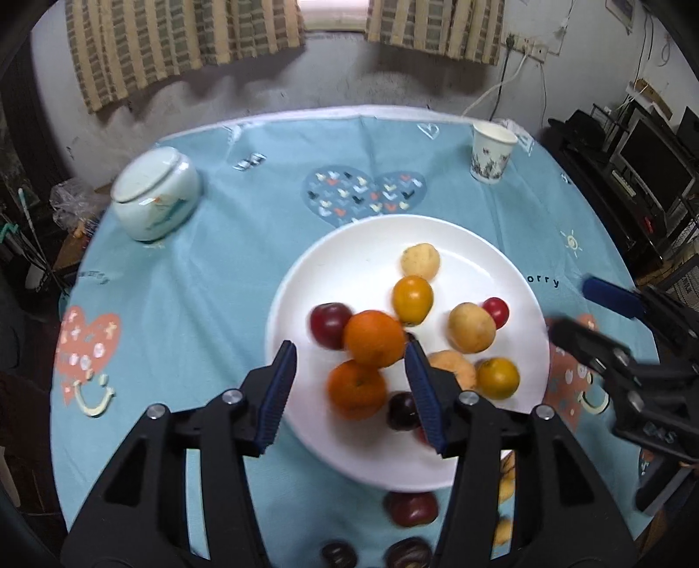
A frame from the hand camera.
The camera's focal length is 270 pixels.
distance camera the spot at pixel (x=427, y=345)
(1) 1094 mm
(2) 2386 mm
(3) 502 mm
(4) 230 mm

4

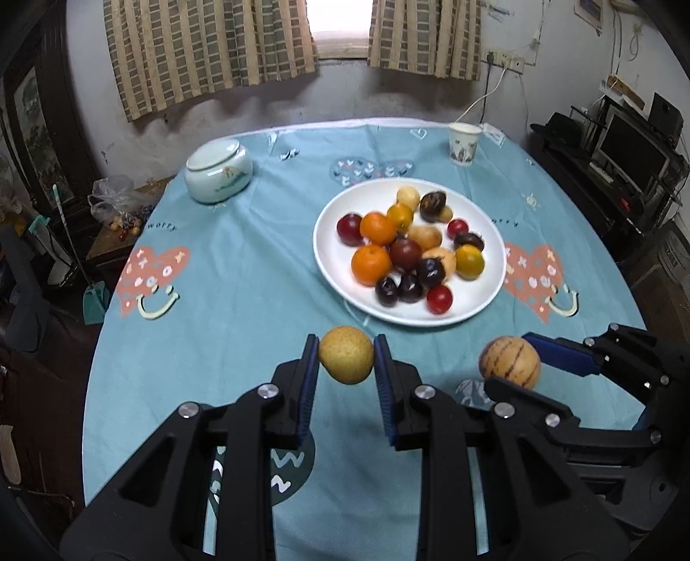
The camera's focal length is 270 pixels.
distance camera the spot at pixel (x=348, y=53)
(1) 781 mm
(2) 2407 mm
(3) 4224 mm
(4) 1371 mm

1

